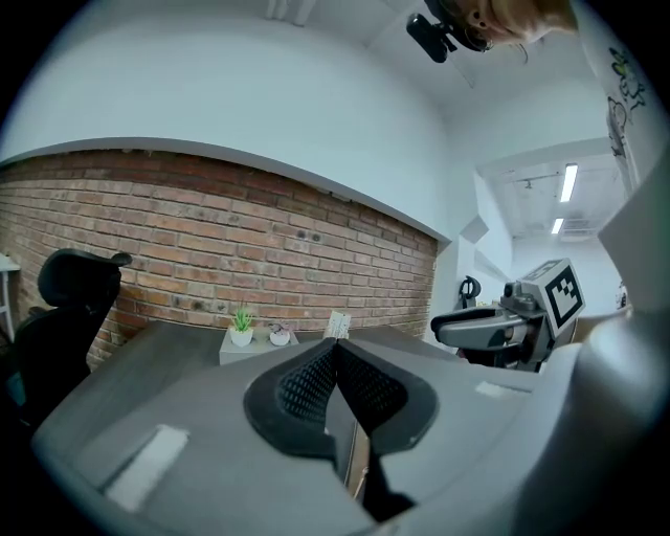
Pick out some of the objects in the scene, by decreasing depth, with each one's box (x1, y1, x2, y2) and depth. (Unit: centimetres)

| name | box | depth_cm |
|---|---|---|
| white card | [323, 311, 351, 338] | 62.9 |
| green potted plant | [269, 322, 291, 347] | 44.1 |
| green potted plant | [229, 305, 253, 348] | 39.9 |

